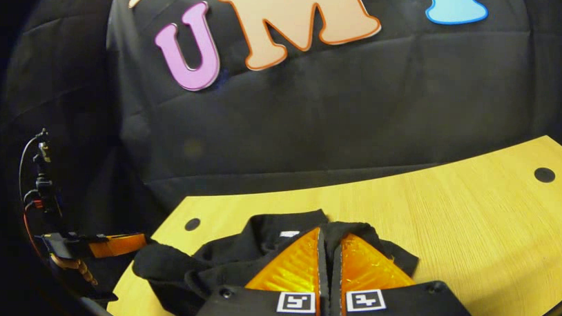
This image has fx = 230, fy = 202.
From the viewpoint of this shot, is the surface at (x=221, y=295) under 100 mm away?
yes
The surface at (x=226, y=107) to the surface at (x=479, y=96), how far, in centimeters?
73.0 cm
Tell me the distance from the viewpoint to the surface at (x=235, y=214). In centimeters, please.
56.8 cm
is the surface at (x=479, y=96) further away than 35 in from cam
no
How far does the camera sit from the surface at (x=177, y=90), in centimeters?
72.3 cm
